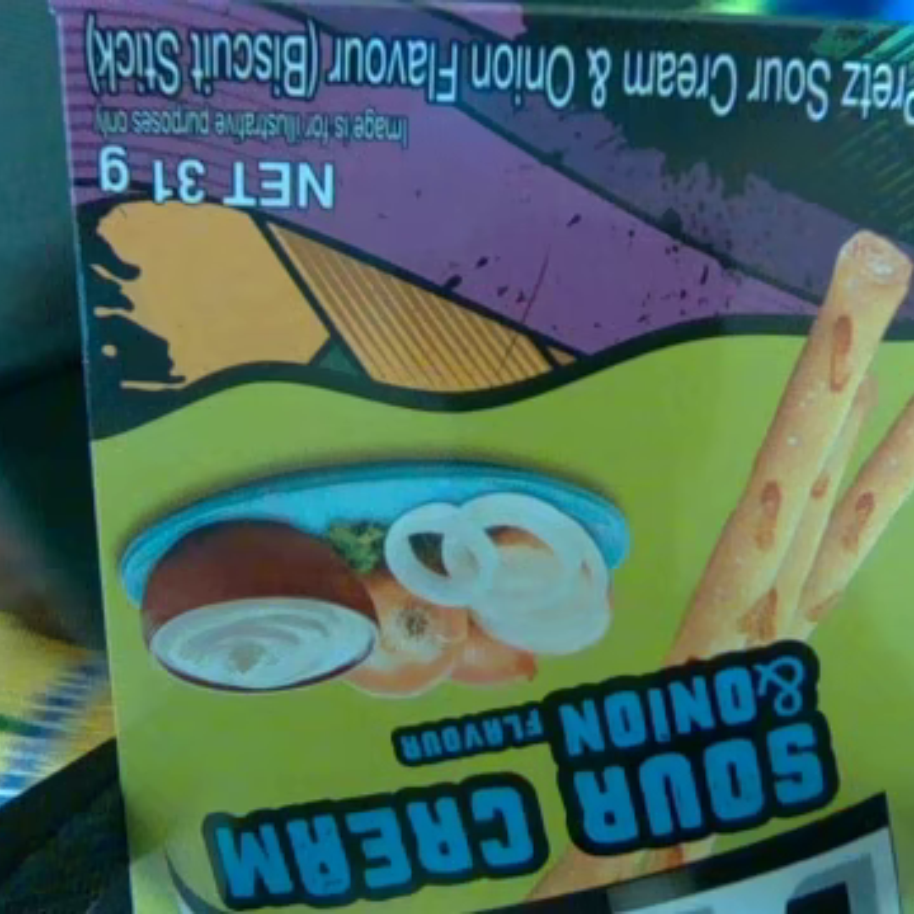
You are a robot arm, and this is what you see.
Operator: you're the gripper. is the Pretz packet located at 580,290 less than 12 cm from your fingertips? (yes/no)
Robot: yes
